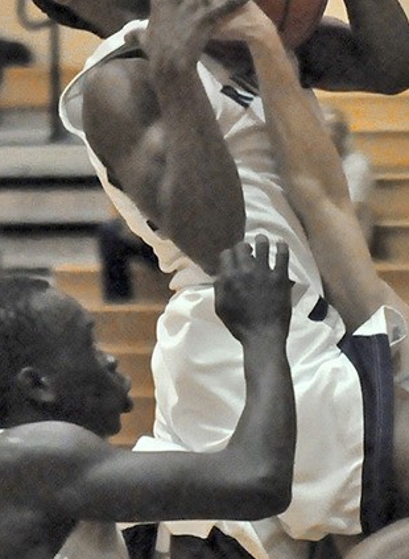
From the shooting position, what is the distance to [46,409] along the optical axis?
17.7 feet

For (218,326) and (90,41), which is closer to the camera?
(218,326)

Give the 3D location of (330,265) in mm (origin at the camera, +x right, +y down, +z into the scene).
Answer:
(207, -23, 6404)

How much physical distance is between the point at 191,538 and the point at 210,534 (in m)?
0.05

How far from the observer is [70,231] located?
18112 millimetres

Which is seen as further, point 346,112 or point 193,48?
point 346,112

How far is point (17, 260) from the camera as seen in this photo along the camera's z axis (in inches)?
701

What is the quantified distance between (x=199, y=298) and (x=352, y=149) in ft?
34.5

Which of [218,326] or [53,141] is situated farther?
[53,141]

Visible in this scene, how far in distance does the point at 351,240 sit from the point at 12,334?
1.15 meters

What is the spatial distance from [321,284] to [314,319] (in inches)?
4.0

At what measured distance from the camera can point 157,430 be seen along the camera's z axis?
6.50 m

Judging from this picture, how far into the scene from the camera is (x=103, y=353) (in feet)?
18.3

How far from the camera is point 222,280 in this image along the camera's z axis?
5294 millimetres

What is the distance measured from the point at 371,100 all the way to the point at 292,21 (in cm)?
1191

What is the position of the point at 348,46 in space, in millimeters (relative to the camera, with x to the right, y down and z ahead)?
(253, -408, 6846)

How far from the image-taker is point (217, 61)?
256 inches

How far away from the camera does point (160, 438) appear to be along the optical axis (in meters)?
6.42

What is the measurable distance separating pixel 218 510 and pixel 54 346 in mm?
394

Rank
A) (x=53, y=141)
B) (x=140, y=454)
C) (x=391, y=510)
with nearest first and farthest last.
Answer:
(x=140, y=454) → (x=391, y=510) → (x=53, y=141)

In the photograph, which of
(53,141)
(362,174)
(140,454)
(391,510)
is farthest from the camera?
(53,141)

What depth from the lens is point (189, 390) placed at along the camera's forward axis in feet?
20.5

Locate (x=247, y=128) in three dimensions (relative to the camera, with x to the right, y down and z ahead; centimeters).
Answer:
(7, -25, 641)
